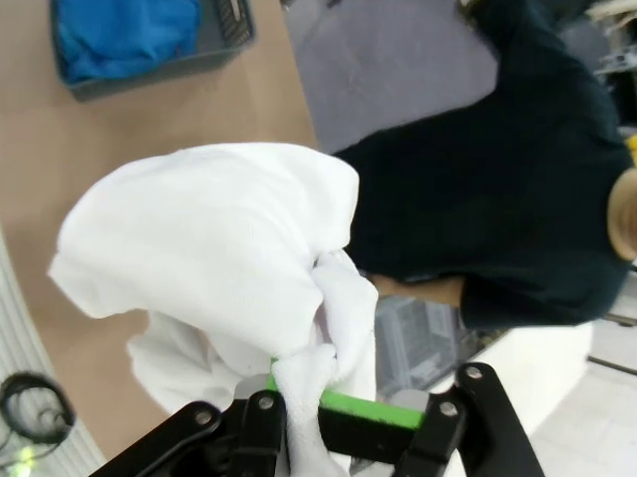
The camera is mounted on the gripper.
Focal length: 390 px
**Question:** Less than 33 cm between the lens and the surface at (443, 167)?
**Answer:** No

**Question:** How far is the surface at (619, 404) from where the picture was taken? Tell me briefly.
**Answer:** Looks like 166.3 cm.

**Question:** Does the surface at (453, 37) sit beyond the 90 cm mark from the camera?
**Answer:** Yes

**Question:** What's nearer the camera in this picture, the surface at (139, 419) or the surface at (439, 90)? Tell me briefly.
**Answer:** Going with the surface at (139, 419).

